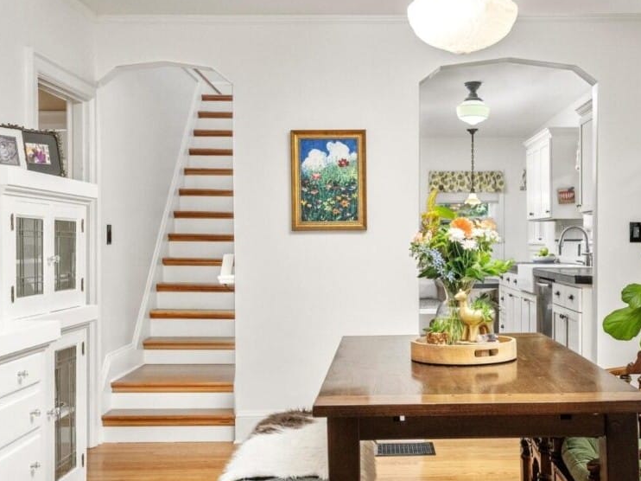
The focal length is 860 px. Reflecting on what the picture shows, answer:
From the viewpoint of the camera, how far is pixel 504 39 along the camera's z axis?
520 cm

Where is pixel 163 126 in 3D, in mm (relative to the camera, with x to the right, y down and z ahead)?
(-1212, -891, 6853)

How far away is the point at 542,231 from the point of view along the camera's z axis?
10.0 metres

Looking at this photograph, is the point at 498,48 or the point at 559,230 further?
the point at 559,230

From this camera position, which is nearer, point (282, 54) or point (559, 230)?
point (282, 54)

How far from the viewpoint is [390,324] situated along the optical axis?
5124 mm

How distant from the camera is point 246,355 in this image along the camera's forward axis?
5154 mm

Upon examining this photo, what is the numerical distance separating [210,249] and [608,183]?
3.15 m

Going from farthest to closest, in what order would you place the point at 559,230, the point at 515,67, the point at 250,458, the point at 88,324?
the point at 559,230
the point at 515,67
the point at 88,324
the point at 250,458

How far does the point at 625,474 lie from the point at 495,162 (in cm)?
907

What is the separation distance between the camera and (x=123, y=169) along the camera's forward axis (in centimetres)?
579

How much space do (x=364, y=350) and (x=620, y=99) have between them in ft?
8.78

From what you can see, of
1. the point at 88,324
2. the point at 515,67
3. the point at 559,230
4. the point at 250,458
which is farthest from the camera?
the point at 559,230

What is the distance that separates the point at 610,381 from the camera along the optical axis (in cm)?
245

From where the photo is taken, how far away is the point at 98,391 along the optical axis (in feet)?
17.0

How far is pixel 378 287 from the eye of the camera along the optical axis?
5129 millimetres

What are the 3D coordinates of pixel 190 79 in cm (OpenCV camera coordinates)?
(-112, -141, 764)

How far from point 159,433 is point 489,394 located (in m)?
3.36

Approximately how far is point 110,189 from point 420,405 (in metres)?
3.75

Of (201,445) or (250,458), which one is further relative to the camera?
(201,445)

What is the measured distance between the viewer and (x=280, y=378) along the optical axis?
5.16m

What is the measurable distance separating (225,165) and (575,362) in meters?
5.08

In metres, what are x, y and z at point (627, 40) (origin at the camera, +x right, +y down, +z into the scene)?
(1.85, -1.20, 5.02)
